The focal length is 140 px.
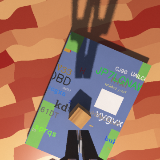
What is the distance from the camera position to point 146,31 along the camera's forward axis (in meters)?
0.238

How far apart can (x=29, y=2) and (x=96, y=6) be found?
0.107 metres

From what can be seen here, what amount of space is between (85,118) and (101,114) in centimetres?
3.6

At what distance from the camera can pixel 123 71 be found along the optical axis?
22.9cm

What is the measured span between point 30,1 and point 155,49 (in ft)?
0.710

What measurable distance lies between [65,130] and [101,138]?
0.199ft

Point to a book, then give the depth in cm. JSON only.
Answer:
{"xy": [90, 87], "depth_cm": 22.9}

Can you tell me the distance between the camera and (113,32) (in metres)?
0.235

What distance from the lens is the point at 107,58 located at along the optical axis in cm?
22.6

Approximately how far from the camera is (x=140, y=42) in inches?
9.42

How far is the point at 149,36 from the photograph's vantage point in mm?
239

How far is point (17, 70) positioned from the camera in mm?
232

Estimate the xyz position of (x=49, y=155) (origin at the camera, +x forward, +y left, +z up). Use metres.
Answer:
(0.248, 0.053, -0.134)

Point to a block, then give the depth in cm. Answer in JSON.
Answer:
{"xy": [79, 116], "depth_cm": 20.7}

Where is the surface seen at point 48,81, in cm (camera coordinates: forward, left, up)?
(23.6, 5.4, -0.2)

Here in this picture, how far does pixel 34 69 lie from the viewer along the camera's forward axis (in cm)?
23.3
